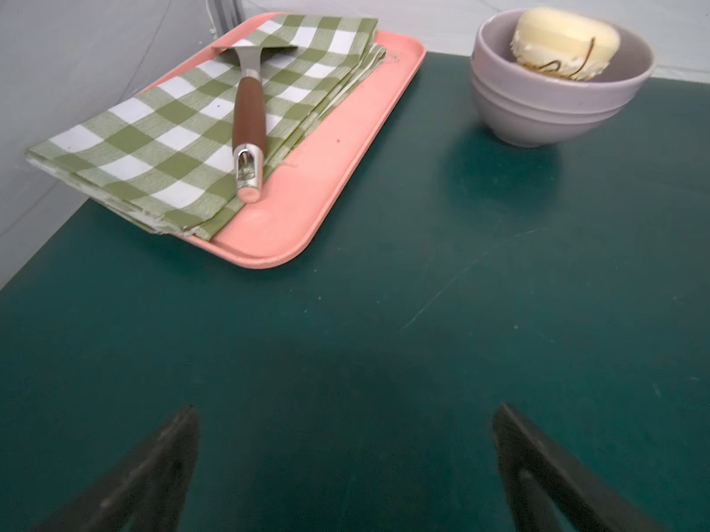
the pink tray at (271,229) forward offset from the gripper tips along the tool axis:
11.9 centimetres
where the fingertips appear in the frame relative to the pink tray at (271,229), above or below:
below
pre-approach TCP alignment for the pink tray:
left by 4.8 centimetres, up by 1.6 centimetres
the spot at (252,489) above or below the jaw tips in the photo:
below
